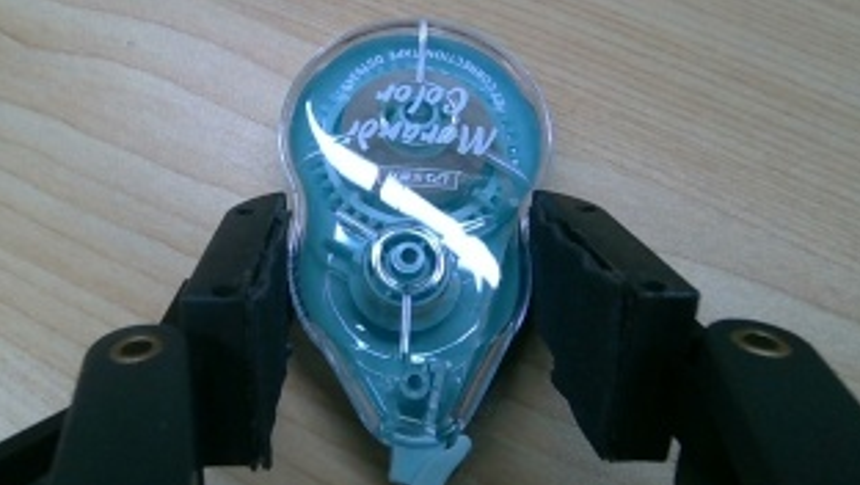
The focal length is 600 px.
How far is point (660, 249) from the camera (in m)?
0.116
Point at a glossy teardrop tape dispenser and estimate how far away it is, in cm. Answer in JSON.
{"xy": [417, 144], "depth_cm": 9.4}
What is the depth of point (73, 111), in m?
0.131
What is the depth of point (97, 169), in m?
0.125
